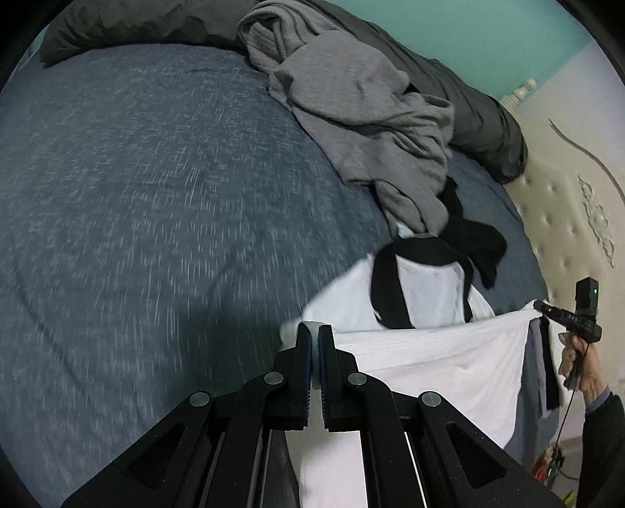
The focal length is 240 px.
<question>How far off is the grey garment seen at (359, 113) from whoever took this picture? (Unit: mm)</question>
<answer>Along the camera's viewing axis, the grey garment seen at (359, 113) is 308 mm out.</answer>
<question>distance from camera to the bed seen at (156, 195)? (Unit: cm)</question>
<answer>The camera sees the bed seen at (156, 195) at a depth of 18.4 cm.</answer>
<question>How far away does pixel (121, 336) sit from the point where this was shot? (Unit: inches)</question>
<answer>Along the camera's viewing axis, pixel (121, 336) is 5.2 in out.</answer>
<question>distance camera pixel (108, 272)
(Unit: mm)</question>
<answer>Along the camera's viewing axis, pixel (108, 272) is 142 mm out.</answer>
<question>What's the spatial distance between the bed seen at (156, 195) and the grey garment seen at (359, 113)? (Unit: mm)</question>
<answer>The segment joining the bed seen at (156, 195) and the grey garment seen at (359, 113) has a length of 301 mm.</answer>
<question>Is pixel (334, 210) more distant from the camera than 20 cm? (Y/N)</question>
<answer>Y.</answer>
